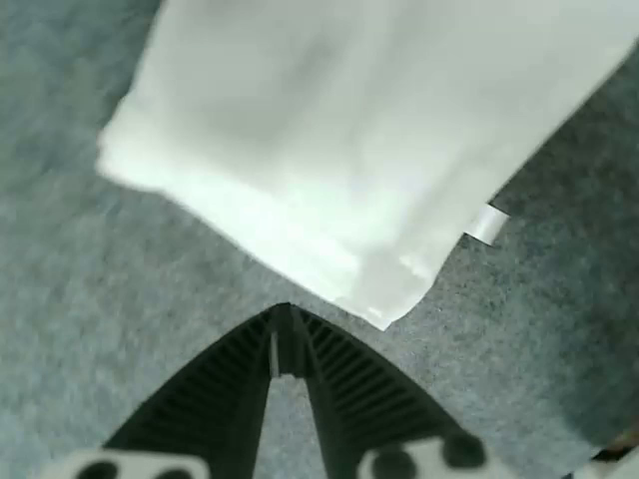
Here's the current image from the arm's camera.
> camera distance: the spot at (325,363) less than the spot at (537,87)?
yes
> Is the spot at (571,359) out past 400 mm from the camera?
no
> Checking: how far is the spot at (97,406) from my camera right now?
225 mm
